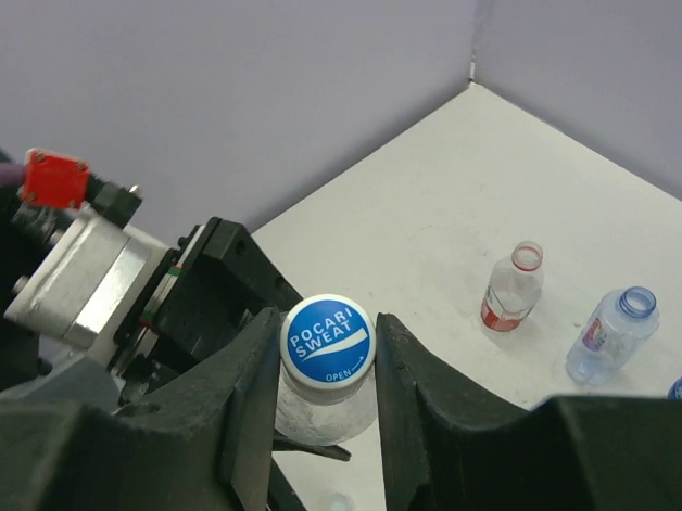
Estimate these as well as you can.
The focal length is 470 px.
Would someone who claims the bottle seen at (622, 324) lies left of the image centre be mistaken?
yes
Sweeping your eyes across the image from right to left, which do you reach first, the bottle seen at (622, 324) or the blue cap seen at (328, 330)?
the bottle
